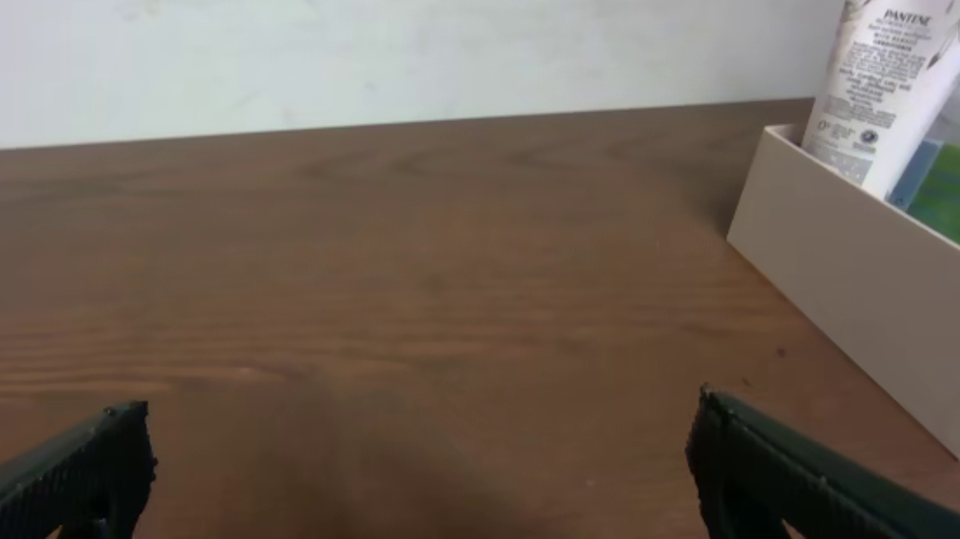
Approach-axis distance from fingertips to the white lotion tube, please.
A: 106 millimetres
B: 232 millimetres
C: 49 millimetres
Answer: B
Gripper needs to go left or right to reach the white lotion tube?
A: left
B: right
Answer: B
